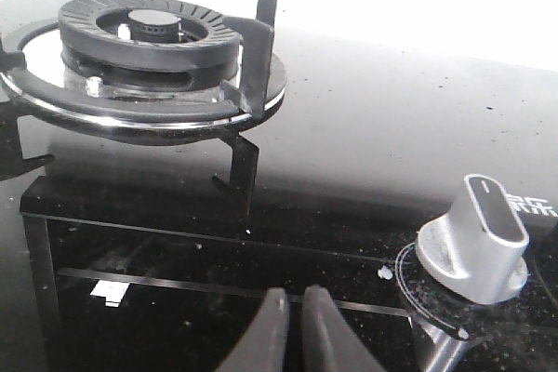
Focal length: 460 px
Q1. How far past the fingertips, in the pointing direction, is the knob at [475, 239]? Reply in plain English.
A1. Along where the gripper points, the separation between its tips and the knob at [475, 239] is 47 mm.

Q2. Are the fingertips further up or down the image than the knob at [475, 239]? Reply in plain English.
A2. The fingertips are further down in the image.

